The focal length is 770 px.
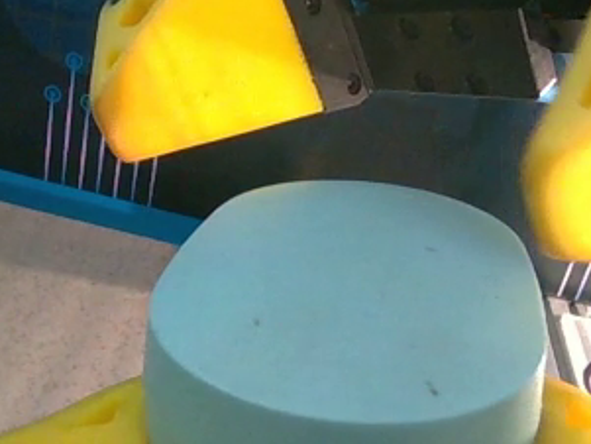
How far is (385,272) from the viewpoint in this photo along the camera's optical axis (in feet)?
0.27

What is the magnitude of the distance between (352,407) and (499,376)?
0.048 feet

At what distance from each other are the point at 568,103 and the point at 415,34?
0.11 metres

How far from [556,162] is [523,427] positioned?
2.8 centimetres

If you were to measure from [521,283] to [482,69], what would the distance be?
0.10m

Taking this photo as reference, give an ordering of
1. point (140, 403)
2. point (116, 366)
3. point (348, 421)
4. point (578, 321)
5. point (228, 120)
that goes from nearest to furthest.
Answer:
1. point (348, 421)
2. point (140, 403)
3. point (228, 120)
4. point (116, 366)
5. point (578, 321)

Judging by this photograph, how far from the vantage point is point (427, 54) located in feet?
0.61

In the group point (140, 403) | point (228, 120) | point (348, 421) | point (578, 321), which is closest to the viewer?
point (348, 421)

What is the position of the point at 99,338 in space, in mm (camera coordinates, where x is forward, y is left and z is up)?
(601, 149, -88)

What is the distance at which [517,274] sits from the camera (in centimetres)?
8.6

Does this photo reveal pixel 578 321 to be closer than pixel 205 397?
No

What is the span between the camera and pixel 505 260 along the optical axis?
8.8cm

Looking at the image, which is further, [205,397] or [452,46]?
[452,46]

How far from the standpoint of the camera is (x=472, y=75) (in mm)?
180

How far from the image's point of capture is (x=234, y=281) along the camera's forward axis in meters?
0.08

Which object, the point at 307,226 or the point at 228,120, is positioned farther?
the point at 228,120

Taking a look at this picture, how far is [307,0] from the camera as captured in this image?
0.613ft

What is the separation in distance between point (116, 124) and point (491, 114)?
0.58m

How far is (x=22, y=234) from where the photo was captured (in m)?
0.69

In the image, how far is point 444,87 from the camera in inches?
7.43

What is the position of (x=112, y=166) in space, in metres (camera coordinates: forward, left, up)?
(0.775, 0.183, 0.057)

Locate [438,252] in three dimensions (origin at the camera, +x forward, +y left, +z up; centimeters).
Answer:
(8.8, -1.7, -0.3)
